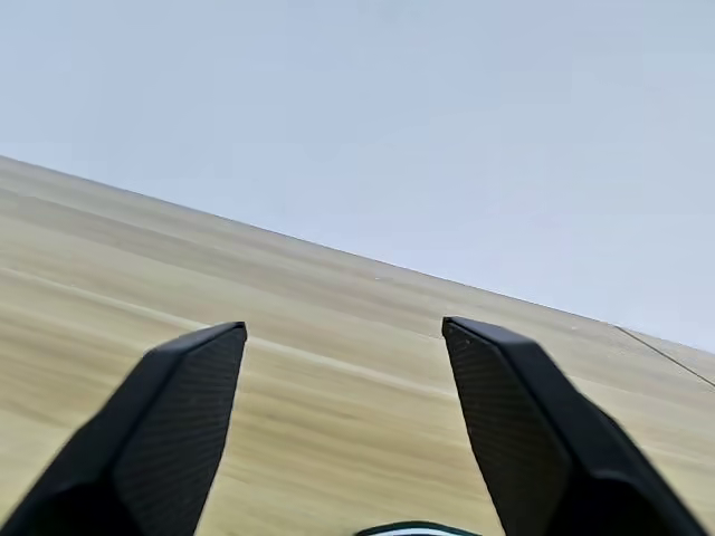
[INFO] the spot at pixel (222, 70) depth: 498 millimeters
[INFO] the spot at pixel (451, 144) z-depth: 509 millimeters
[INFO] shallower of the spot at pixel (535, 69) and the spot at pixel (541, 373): The spot at pixel (541, 373)
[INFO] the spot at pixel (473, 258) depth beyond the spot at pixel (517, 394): 512 millimeters
